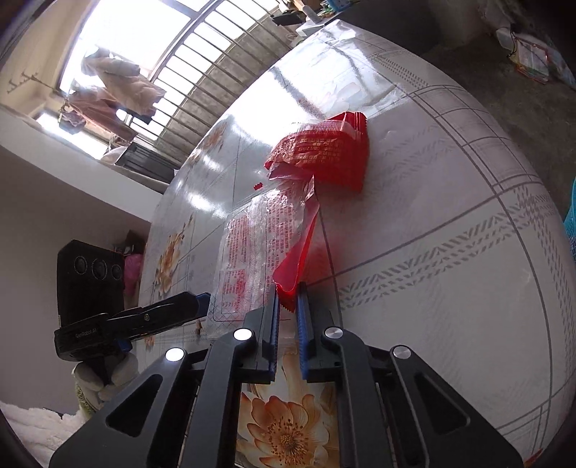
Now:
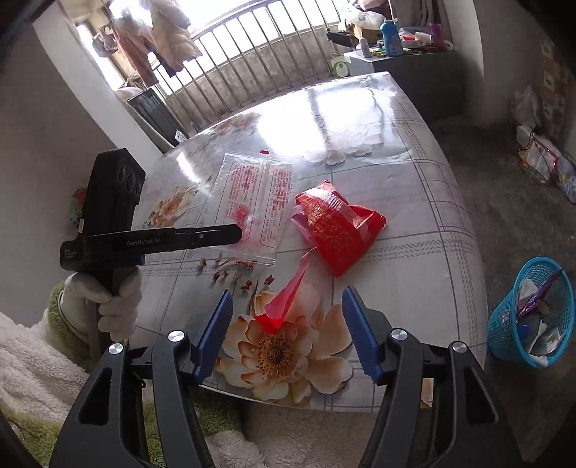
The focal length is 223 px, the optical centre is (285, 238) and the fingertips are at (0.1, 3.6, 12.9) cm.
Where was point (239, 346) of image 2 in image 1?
[249, 428]
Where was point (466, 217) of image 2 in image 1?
[519, 152]
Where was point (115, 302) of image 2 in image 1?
[109, 390]
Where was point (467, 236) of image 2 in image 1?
[535, 184]
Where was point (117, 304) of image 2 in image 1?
[112, 391]
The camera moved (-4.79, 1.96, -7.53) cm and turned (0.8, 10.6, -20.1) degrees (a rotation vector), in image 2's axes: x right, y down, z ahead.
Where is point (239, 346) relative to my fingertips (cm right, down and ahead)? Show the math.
Same point in image 1: (249, 428)
Lens distortion: too large to triangulate
Depth ≈ 17.3 cm
Right of the camera ≈ -4.0 cm
Down from the camera ≈ 9.4 cm
From the fingertips = (right, down, depth) - fingertips = (-4.0, 9.4, 17.3) - (0.1, 3.6, 12.9) = (-4.1, 5.8, 4.4) cm
Between the fingers? no
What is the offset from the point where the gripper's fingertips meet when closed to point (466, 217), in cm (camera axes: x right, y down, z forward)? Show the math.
Same point in image 1: (519, 152)
Lens distortion: too large to triangulate
Depth ≈ 16.6 cm
Right of the camera ≈ 17.9 cm
Down from the camera ≈ -2.0 cm
From the fingertips = (right, down, depth) - fingertips = (17.9, -2.0, 16.6) - (0.1, 3.6, 12.9) = (17.8, -5.6, 3.7) cm
Between the fingers? no
